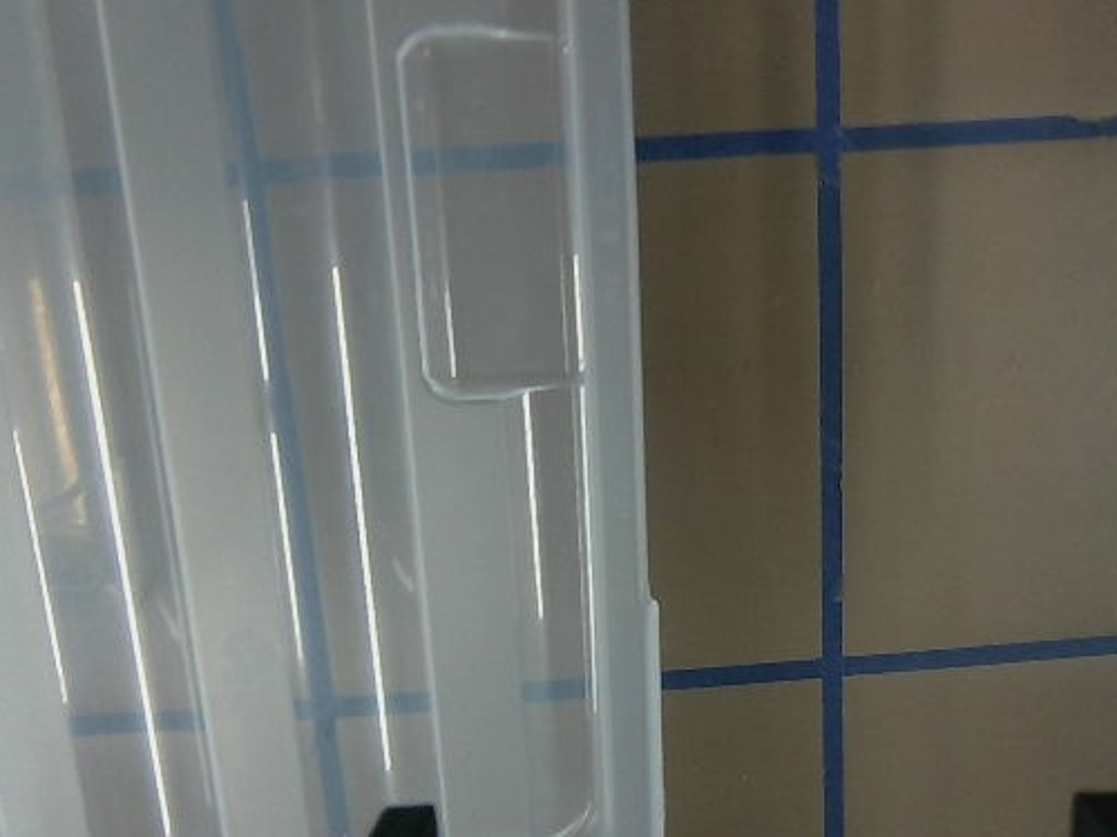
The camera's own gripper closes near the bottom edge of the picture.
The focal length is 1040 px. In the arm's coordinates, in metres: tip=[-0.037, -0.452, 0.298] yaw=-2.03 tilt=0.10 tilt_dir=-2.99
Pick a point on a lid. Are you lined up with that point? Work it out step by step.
Lid: at (298, 427)
Spot straight below the gripper: (661, 448)
Gap right in the image ≈ -0.156 m
Gap up in the image ≈ 0.015 m
Image right, in the arm's axes = (cos(yaw), sin(yaw)) = (cos(-2.03), sin(-2.03)) = (-0.443, -0.896)
Image up, in the arm's axes = (-sin(yaw), cos(yaw)) = (0.896, -0.443)
Move = gap right · image right + gap up · image up = -0.156 · (-0.443, -0.896) + 0.015 · (0.896, -0.443) = (0.083, 0.133) m
Goal = tip + move = (-0.037, -0.452) + (0.083, 0.133) = (0.046, -0.319) m
Length of the move = √(0.083² + 0.133²) = 0.157 m
Lined up (within 0.02 m)? 0.157 ≥ 0.02, so no
